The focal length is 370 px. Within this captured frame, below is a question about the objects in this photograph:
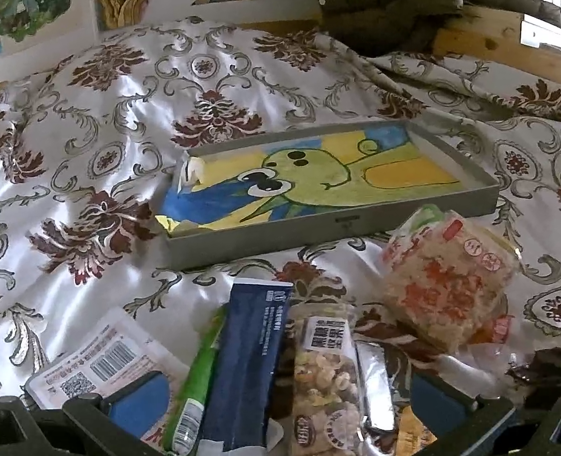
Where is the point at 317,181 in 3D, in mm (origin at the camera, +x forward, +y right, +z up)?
(468, 46, 59)

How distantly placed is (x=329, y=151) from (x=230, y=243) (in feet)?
0.865

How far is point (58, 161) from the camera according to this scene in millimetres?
510

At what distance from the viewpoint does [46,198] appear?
16.78 inches

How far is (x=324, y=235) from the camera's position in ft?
1.130

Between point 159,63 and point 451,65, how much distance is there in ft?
1.820

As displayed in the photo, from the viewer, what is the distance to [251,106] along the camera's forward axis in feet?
2.104

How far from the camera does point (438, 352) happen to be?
23.4cm

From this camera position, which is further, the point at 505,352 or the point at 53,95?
the point at 53,95

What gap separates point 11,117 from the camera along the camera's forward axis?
611 mm

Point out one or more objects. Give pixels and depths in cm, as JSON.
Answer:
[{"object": "dark blue packet", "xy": [244, 359], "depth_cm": 21.7}, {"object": "bed", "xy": [34, 219], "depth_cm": 35.6}, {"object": "nut bar", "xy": [324, 389], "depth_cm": 18.7}, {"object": "puffed rice cake", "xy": [444, 285], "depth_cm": 25.3}, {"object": "shallow grey tray", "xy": [334, 235], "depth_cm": 34.6}]

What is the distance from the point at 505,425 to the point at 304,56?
2.543 ft

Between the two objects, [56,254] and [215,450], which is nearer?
[215,450]

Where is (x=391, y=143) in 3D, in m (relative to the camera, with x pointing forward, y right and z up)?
(0.543, 0.166, 0.131)

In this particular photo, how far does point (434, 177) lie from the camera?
0.447 metres

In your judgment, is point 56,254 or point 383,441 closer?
point 383,441

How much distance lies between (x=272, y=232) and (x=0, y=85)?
3.202ft

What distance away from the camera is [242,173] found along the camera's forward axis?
511 mm
